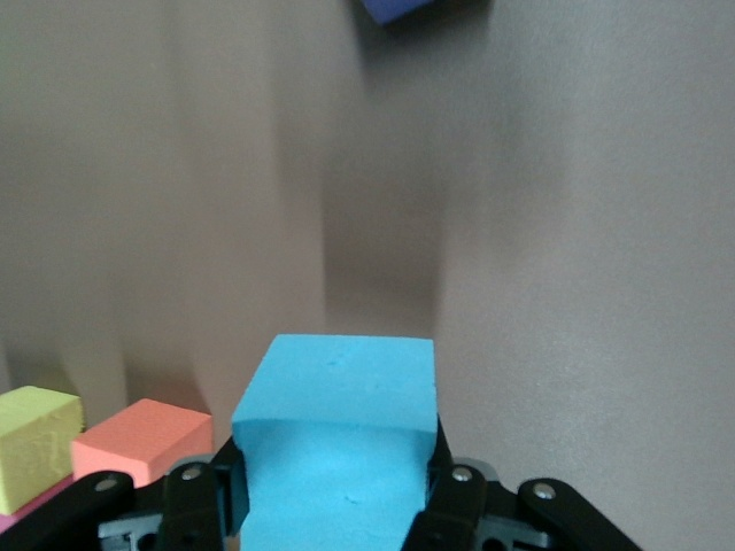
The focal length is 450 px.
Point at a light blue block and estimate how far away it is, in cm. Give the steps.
Position in the image: (335, 416)
Edge pixels: (237, 443), (434, 443)
Apparent span = 434 - 237 = 197 px
Real span: about 5.7 cm
Distance from the camera = focal length * real span / apparent span = 450 * 5.7 / 197 = 13.0 cm
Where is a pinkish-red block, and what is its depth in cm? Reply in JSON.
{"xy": [141, 441], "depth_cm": 27.1}
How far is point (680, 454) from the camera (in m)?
0.216
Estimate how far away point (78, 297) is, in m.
0.320
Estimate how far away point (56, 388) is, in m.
0.349
